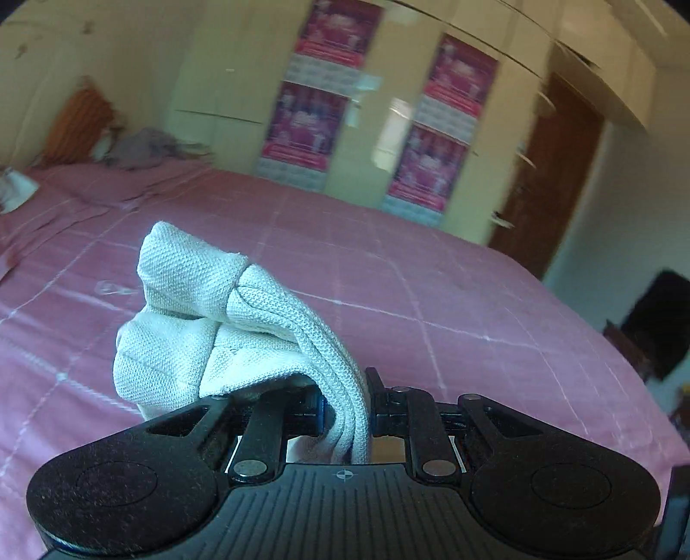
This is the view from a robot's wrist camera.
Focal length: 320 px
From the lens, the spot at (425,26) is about 133.4 centimetres away.
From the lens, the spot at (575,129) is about 211.5 centimetres away.
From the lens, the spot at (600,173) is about 227.9 centimetres away.
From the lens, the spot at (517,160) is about 196.2 centimetres away.
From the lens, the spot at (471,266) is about 92.1 centimetres away.
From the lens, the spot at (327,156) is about 168.5 centimetres away.
